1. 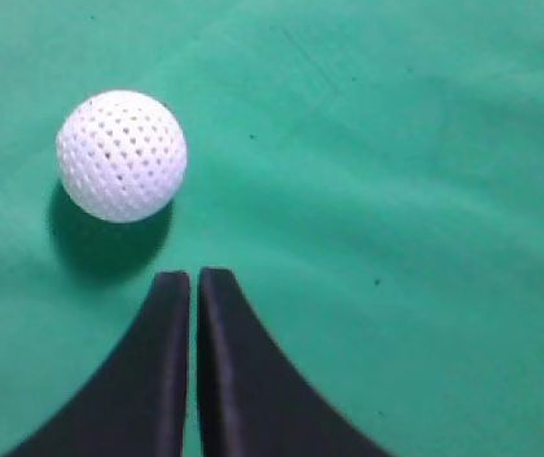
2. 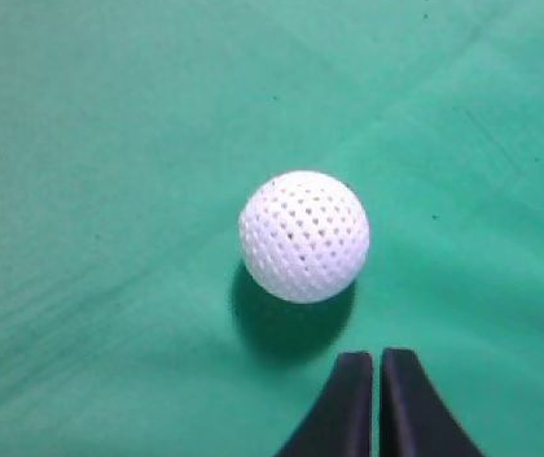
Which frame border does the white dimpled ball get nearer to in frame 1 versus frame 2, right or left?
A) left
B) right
A
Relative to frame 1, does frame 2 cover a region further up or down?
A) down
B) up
B
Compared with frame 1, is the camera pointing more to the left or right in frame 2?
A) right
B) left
B
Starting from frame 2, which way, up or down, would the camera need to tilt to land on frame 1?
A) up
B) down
B
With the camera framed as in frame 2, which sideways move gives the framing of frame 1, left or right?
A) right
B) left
A
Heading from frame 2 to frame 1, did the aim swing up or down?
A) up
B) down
B
